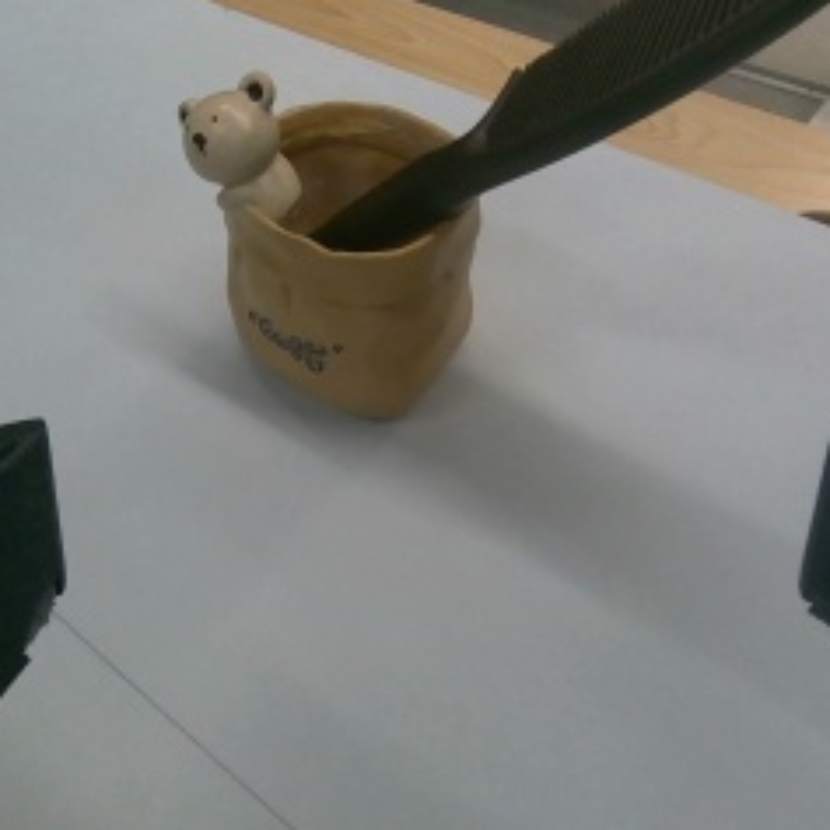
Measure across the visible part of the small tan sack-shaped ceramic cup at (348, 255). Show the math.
True span ≈ 9.9 cm
Edges: (336, 409), (361, 106)
Apparent span = √((361 - 336)² + (409 - 106)²) = 304 px
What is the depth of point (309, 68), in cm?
40.3
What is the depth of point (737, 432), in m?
0.255
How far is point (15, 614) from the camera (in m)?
0.080
